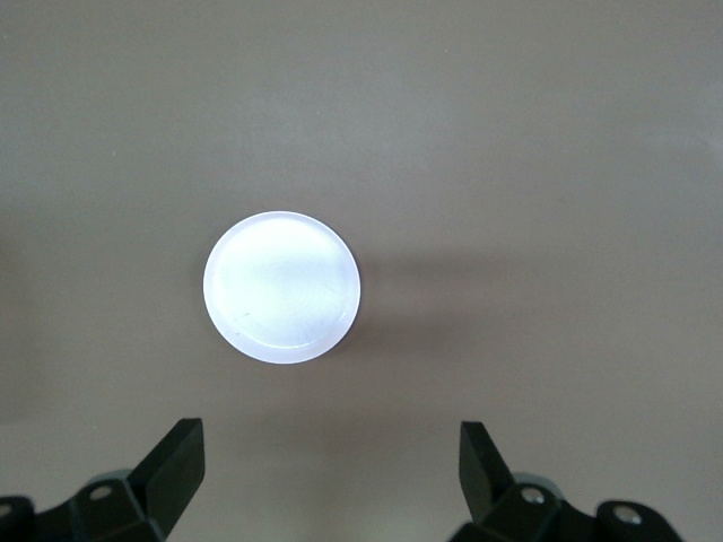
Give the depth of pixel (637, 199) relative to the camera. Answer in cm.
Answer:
52.2 cm
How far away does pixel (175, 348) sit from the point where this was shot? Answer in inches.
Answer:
21.4 in
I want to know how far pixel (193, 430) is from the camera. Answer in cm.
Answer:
14.0 cm
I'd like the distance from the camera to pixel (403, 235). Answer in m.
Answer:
0.524 m
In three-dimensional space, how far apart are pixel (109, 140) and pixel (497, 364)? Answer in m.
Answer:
0.538 m
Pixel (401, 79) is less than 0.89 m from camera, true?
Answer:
Yes
